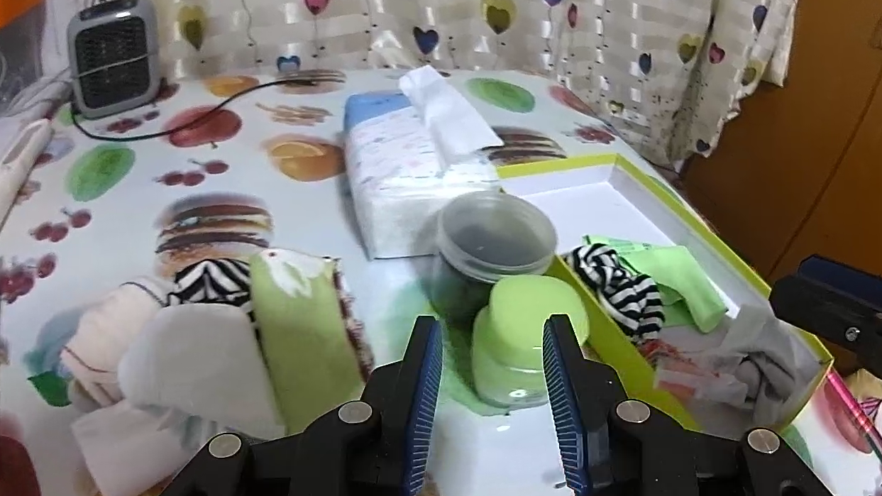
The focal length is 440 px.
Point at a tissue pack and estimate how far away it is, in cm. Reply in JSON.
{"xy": [401, 183], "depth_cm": 25.9}
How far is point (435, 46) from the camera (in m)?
0.682
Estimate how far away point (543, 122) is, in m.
0.509
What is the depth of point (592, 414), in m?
0.079
